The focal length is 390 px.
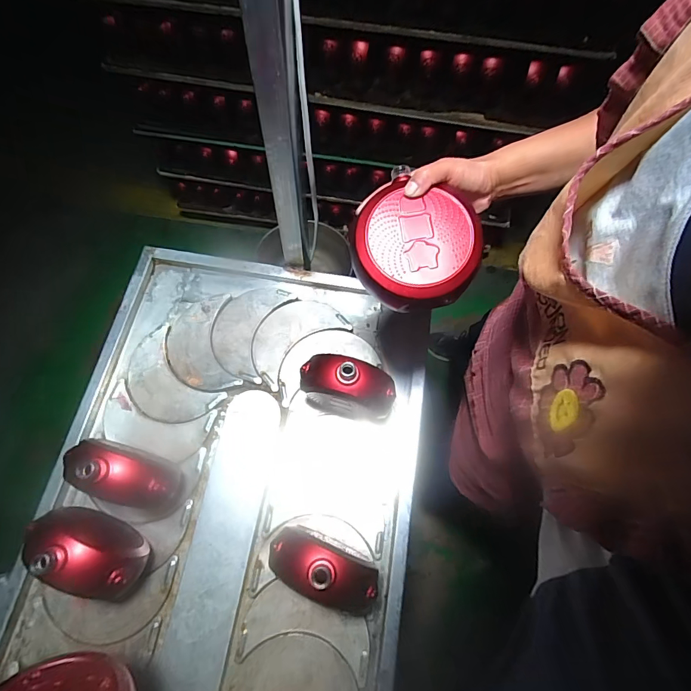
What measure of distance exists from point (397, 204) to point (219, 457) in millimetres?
465

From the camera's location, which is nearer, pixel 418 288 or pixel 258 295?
pixel 418 288

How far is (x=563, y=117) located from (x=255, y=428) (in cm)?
102.5

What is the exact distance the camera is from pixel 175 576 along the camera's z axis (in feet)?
1.852

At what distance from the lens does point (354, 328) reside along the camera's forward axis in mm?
707

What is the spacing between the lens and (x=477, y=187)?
1.403 ft

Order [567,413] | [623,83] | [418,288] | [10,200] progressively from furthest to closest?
[10,200] → [418,288] → [623,83] → [567,413]

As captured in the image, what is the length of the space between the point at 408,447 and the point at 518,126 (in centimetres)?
87.7

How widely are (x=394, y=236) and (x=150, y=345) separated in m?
0.484

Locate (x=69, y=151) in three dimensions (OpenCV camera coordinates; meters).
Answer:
(-0.857, -0.603, 1.223)

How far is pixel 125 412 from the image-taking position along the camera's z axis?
63.7 cm

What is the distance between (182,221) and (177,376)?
1.158 m

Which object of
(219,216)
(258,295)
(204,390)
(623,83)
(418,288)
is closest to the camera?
(623,83)

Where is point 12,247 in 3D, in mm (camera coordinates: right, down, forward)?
(-1064, -314, 1257)

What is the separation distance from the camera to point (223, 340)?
2.260 feet

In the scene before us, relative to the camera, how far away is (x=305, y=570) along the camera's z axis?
1.514 ft

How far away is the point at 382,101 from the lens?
102.2 centimetres

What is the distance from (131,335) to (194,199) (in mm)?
955

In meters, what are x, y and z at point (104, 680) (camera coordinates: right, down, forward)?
(-0.231, 0.322, 0.378)

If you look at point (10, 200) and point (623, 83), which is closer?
point (623, 83)

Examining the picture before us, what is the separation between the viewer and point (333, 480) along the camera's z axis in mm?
636

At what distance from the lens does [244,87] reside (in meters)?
1.054
